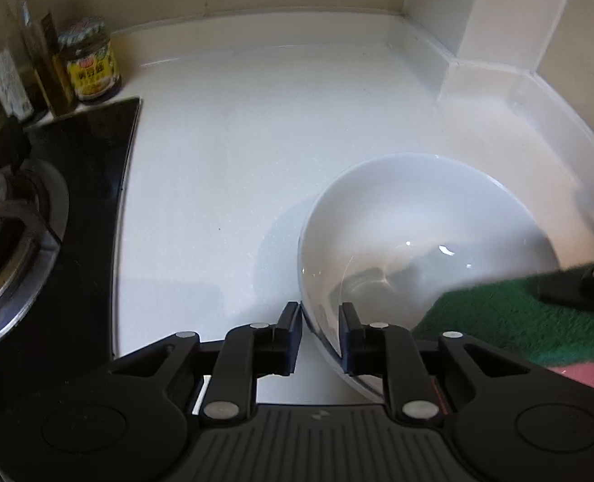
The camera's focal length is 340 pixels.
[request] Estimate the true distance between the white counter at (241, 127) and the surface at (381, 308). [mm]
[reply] 220
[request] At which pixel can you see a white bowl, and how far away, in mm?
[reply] (413, 218), 201 mm
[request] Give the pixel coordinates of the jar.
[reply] (91, 58)
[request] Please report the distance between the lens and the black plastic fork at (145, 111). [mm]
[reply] Not in frame
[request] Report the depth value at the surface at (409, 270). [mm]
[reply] 209
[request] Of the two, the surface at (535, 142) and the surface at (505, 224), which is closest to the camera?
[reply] surface at (505, 224)
